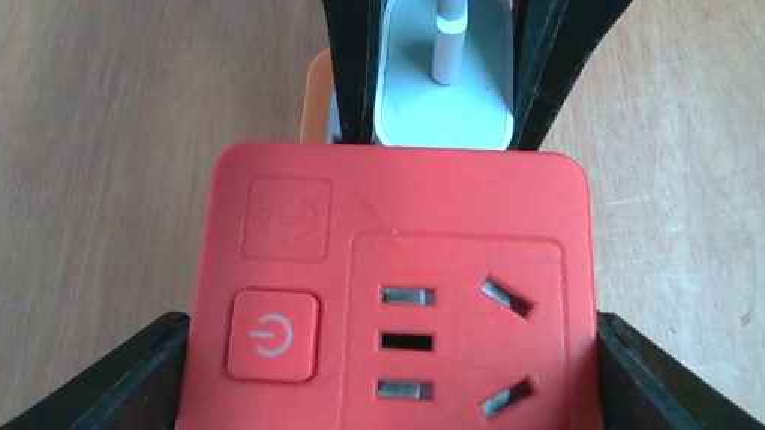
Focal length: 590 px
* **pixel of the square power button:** column 272, row 334
